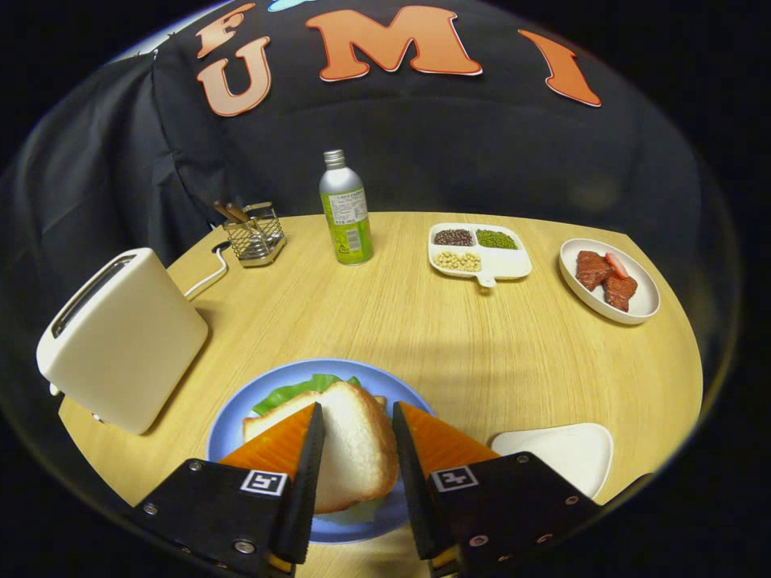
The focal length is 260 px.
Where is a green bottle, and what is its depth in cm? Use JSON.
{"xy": [345, 213], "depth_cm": 34.3}
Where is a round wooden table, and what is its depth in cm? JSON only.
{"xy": [445, 337], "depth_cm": 27.0}
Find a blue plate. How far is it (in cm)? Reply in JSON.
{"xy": [230, 437], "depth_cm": 17.9}
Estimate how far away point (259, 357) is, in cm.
28.6
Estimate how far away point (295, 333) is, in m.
0.311
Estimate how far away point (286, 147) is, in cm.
57.7
